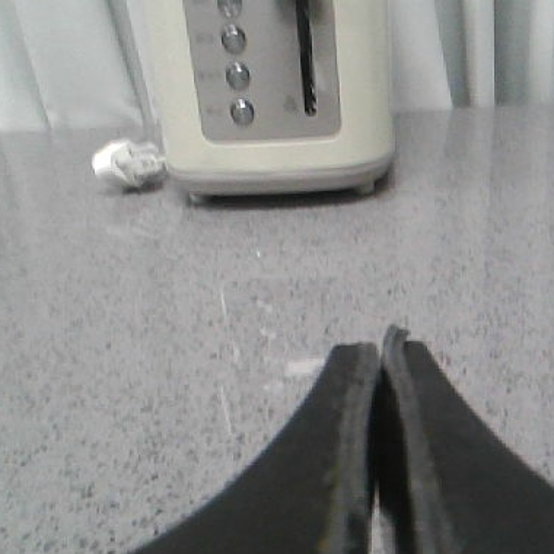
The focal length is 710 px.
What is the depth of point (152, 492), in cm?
22.6
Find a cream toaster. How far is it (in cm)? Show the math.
Pixel: (276, 45)
Edge pixels: (147, 54), (387, 44)
Apparent size = √((387 - 147)² + (54 - 44)²) = 240 px
True size ≈ 14.3 cm
Distance = focal length · true size / apparent size = 710 · 14.3 / 240 = 42.3 cm
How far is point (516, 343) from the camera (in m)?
0.295
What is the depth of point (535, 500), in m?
0.073
